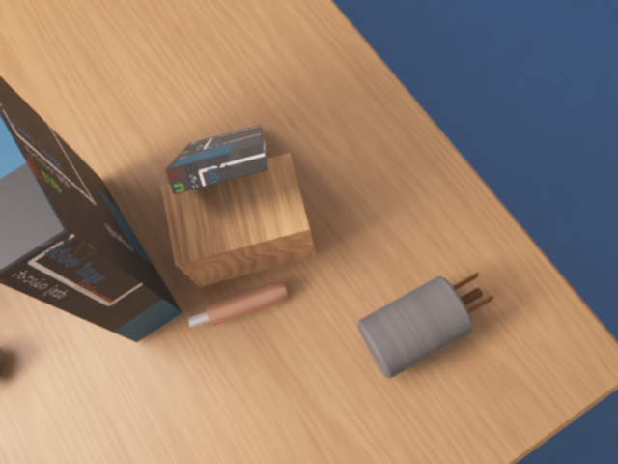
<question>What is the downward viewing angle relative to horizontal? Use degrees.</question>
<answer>around 71°</answer>
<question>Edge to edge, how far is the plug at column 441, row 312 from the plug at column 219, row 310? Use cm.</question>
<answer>around 3.9cm</answer>
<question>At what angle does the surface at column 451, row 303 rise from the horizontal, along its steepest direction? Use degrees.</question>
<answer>around 0°</answer>
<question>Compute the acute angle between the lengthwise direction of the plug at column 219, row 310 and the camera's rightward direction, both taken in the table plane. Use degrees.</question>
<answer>around 19°</answer>
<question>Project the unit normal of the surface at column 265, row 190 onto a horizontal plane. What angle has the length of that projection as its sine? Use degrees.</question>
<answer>around 0°</answer>
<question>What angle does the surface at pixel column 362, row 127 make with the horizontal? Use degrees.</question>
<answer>around 0°</answer>
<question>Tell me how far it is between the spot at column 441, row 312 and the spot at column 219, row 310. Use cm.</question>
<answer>around 10.9cm</answer>
